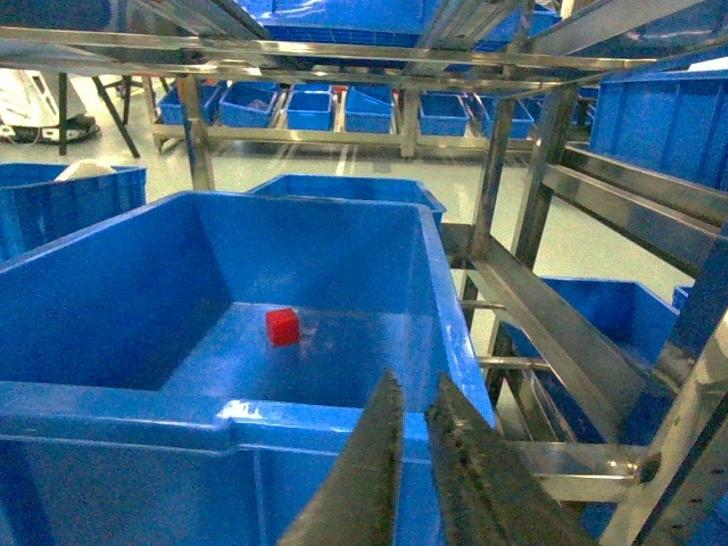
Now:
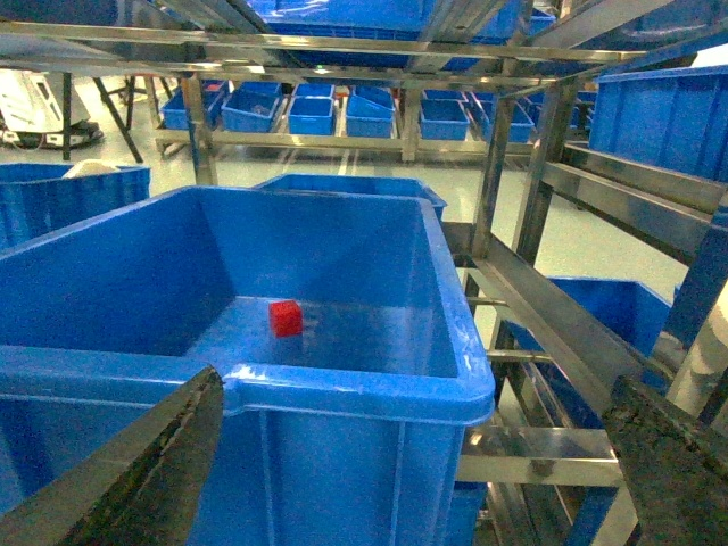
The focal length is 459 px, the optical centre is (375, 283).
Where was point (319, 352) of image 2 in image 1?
[316, 362]
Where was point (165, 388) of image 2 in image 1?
[155, 428]
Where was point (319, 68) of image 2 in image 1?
[316, 70]
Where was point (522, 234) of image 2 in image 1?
[522, 235]
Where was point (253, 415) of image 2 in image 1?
[246, 456]
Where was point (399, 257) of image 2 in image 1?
[398, 264]
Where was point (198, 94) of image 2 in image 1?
[194, 93]
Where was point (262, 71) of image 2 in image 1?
[258, 73]
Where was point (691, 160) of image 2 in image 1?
[693, 166]
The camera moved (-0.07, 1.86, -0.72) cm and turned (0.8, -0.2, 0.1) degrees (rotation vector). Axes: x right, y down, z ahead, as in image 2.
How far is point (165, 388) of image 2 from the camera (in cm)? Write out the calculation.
Match in image 1: (155, 428)
Lens distortion: small
Corrected for the turn = (155, 428) rotated by (-0.8, 0.2, -0.1) degrees = (156, 435)
Shift in y = 435 - 388 = 47 px
Pixels from centre = 435 - 283 = 152 px
Depth = (focal length · move down - pixels from centre · move ahead) / shift = (459 · 1.86 - 152 · (-0.72)) / 47 = (853.74 - (-109.44)) / 47 = 963.18 / 47 = 20.5 cm
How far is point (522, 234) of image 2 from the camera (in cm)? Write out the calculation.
Match in image 1: (522, 235)
Lens distortion: small
Corrected for the turn = (522, 235) rotated by (-0.8, 0.2, -0.1) degrees = (523, 241)
Shift in y = 241 - 234 = 7 px, too small to triangulate
Depth ≈ 104.9 cm
